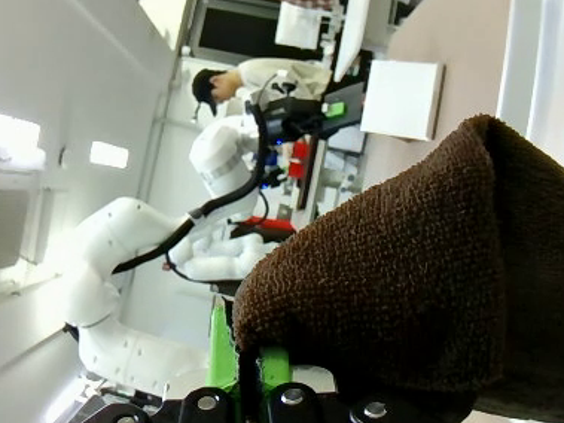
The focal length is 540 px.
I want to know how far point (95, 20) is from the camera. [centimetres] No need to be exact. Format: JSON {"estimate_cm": 363}
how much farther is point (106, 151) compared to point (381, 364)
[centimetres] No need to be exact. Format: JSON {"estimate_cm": 437}
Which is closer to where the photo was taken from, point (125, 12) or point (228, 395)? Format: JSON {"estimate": "point (228, 395)"}
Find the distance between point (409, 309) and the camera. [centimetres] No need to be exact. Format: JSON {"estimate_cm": 12}
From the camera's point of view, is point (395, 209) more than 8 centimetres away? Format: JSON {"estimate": true}
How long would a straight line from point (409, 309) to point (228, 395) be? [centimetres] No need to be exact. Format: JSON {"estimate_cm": 4}
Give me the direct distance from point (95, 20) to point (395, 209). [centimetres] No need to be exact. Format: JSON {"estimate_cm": 401}
